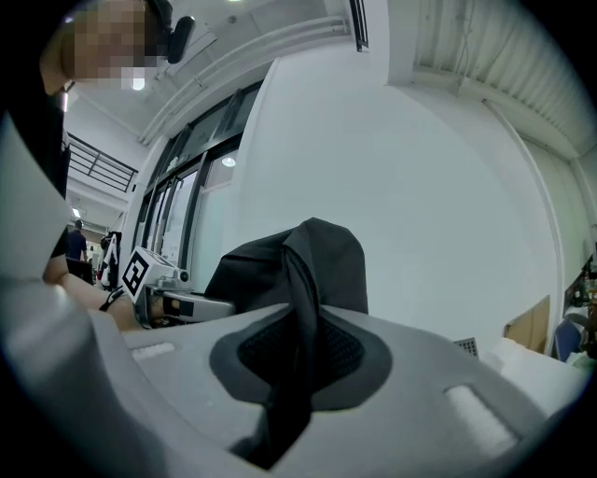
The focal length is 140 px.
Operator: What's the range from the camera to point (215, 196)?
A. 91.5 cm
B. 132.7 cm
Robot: B. 132.7 cm
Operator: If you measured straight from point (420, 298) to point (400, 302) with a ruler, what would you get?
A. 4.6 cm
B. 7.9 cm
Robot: B. 7.9 cm
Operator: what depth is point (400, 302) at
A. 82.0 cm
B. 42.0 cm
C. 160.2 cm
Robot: B. 42.0 cm
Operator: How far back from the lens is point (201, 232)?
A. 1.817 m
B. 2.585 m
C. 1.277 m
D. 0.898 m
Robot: C. 1.277 m
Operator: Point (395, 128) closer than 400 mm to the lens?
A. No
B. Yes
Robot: A. No
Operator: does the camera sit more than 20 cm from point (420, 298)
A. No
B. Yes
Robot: B. Yes
